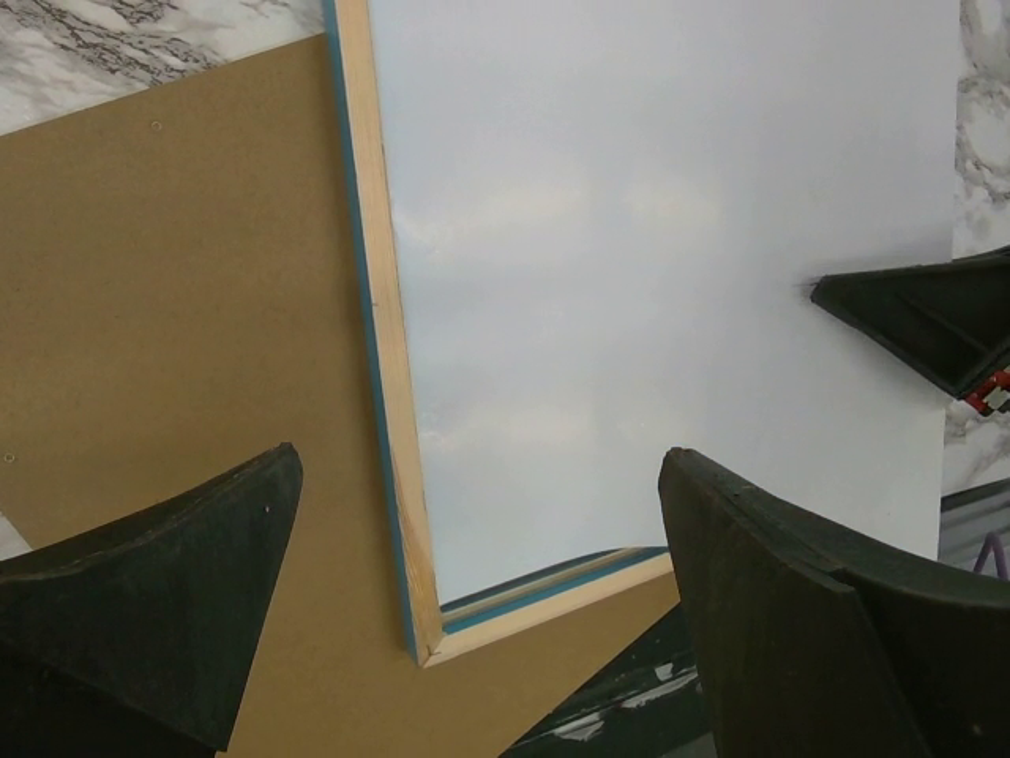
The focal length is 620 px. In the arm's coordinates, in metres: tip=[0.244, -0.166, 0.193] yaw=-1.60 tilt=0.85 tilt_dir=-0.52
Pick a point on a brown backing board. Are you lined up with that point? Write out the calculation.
Brown backing board: pixel (180, 308)
Spot straight below the gripper: (326, 376)
Gap right in the picture ≈ -0.062 m
Gap up in the picture ≈ 0.034 m
Picture right, in the arm's axes = (cos(yaw), sin(yaw)) = (cos(-1.60), sin(-1.60)) = (-0.029, -1.000)
Picture up, in the arm's axes = (-sin(yaw), cos(yaw)) = (1.000, -0.029)
Move = gap right · picture right + gap up · picture up = -0.062 · (-0.029, -1.000) + 0.034 · (1.000, -0.029) = (0.036, 0.061) m
Goal = tip + move = (0.244, -0.166) + (0.036, 0.061) = (0.280, -0.105) m
Distance to move = √(0.036² + 0.061²) = 0.071 m
Lined up (within 0.02 m)? 0.071 ≥ 0.02, so no
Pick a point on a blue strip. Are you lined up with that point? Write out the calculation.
Blue strip: pixel (349, 153)
Spot straight below the gripper: (326, 376)
Gap right in the picture ≈ 0.011 m
Gap up in the picture ≈ 0.103 m
Picture right, in the arm's axes = (cos(yaw), sin(yaw)) = (cos(-1.60), sin(-1.60)) = (-0.029, -1.000)
Picture up, in the arm's axes = (-sin(yaw), cos(yaw)) = (1.000, -0.029)
Move = gap right · picture right + gap up · picture up = 0.011 · (-0.029, -1.000) + 0.103 · (1.000, -0.029) = (0.103, -0.014) m
Goal = tip + move = (0.244, -0.166) + (0.103, -0.014) = (0.347, -0.180) m
Distance to move = √(0.103² + (-0.014)²) = 0.104 m
Lined up (within 0.02 m)? 0.104 ≥ 0.02, so no
